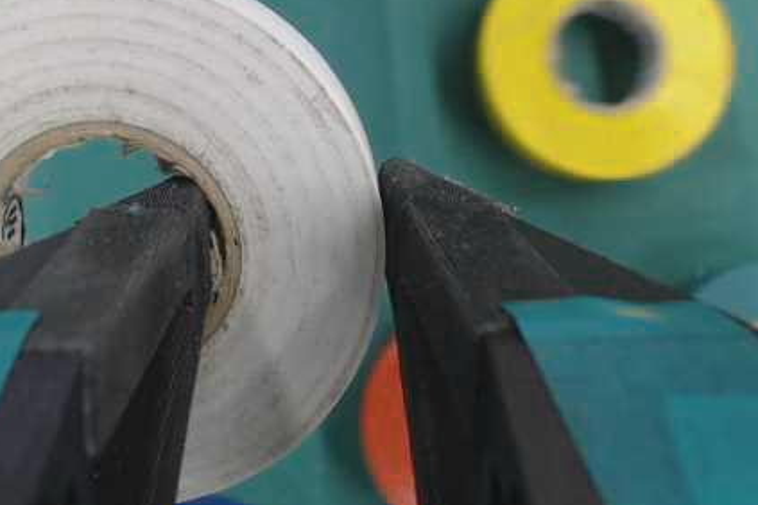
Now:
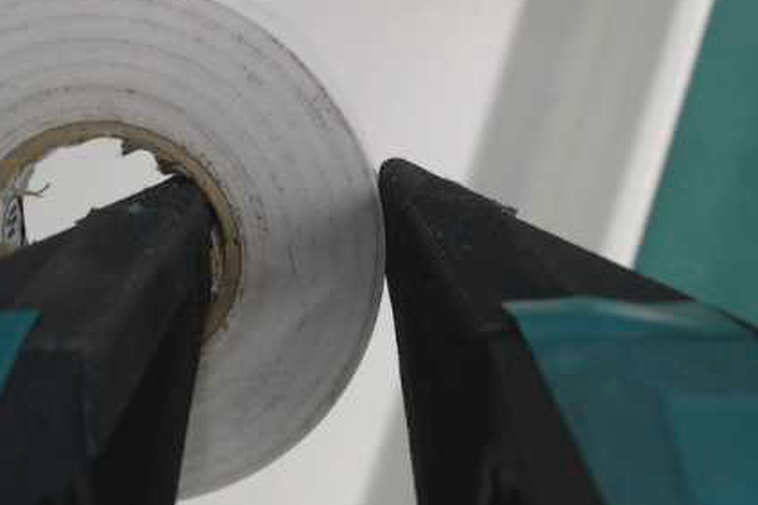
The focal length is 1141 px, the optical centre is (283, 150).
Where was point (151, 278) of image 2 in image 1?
on the gripper
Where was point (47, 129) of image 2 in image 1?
moved
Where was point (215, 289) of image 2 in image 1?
moved
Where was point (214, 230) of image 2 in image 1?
moved
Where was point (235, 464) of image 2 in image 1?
moved
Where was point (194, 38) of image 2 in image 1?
moved
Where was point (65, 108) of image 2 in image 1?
moved
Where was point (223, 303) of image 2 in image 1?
moved
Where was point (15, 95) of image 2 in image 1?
moved
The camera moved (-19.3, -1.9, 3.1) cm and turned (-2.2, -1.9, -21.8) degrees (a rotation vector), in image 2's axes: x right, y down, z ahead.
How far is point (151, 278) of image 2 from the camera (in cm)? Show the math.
Same point in image 1: it moves with the camera, so can't triangulate
Depth by eye ≈ 11.4 cm
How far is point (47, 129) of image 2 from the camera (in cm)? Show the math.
Same point in image 1: it moved, so can't triangulate
Depth by eye ≈ 14.3 cm
